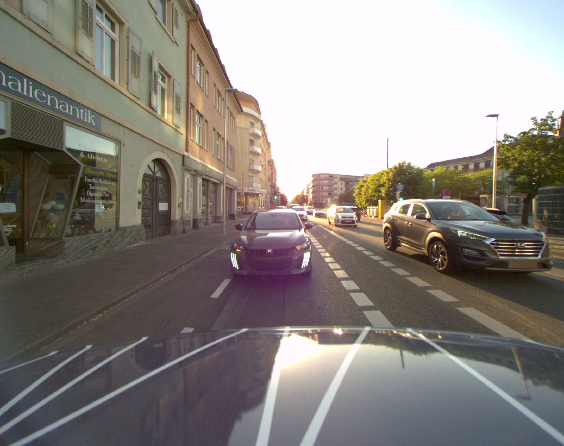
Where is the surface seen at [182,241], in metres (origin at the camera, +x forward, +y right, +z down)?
(10.33, -4.24, 0.76)

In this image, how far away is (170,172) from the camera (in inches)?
412

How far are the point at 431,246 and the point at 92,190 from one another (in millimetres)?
9538

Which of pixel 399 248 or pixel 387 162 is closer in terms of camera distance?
pixel 399 248

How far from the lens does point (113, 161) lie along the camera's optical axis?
23.4ft

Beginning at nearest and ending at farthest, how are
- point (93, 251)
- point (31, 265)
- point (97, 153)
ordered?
point (31, 265) < point (93, 251) < point (97, 153)

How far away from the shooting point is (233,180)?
71.9 feet

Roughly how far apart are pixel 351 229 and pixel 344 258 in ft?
28.1

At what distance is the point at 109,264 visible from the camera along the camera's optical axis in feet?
20.5

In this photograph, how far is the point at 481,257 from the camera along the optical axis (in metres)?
4.33

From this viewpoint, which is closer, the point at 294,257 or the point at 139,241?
the point at 294,257

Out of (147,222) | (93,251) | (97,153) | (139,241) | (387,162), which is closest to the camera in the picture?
(93,251)

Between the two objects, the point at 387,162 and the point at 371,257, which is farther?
the point at 387,162

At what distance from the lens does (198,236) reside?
1168 centimetres

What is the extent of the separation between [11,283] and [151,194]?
17.6ft

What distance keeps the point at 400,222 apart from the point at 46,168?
9.42m

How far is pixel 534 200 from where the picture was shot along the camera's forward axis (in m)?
16.2

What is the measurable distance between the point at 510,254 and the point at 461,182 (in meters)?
82.6

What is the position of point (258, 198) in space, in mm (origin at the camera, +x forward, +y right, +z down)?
(42634, -4211, -4436)

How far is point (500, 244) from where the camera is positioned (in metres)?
4.27

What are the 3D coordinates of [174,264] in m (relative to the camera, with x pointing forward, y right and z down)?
(6.25, -2.74, 1.06)

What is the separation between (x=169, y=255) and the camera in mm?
7377

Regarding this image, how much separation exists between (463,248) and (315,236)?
27.5 ft
